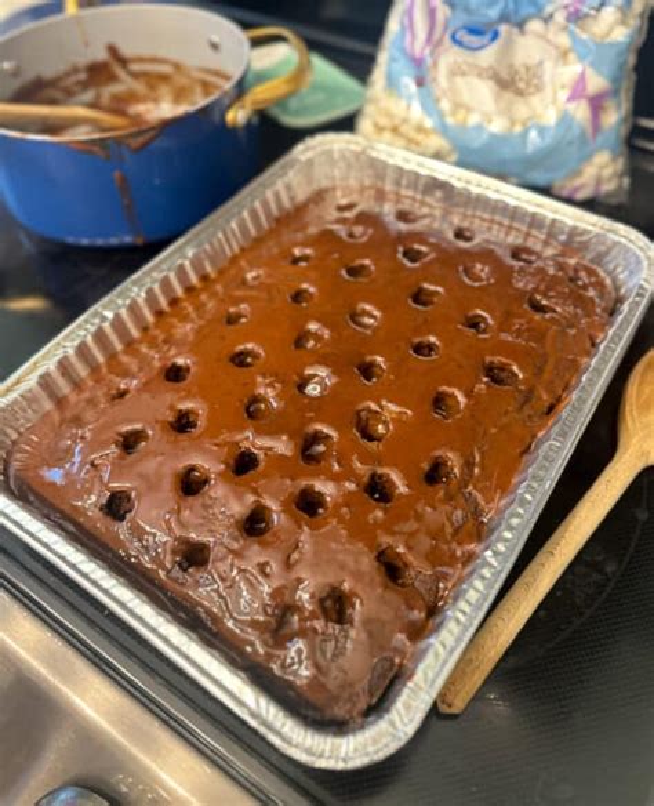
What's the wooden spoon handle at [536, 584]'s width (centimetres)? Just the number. 1.7
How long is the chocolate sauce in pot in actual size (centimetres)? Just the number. 17.0
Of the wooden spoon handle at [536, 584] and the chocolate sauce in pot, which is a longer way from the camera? chocolate sauce in pot
